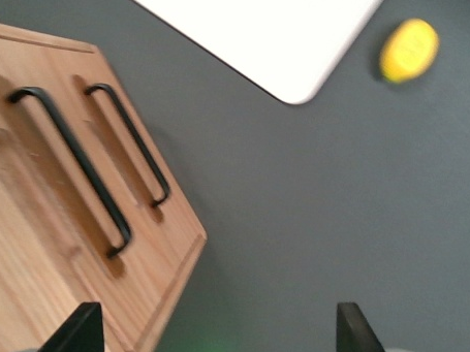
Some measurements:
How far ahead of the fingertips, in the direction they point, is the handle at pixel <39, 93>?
approximately 19.2 cm
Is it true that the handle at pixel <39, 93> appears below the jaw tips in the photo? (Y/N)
N
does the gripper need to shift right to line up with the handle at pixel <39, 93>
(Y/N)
N
